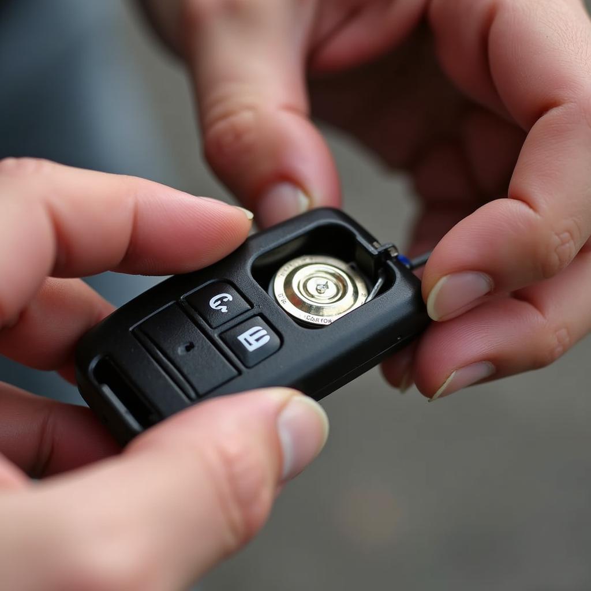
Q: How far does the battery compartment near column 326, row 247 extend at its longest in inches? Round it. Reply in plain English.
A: It's 1 in long.
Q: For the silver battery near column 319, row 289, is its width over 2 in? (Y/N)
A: N.
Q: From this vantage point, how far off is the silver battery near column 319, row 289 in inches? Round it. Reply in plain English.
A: Estimated at 8 in.
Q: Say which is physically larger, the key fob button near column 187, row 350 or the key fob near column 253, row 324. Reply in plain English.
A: The key fob wins.
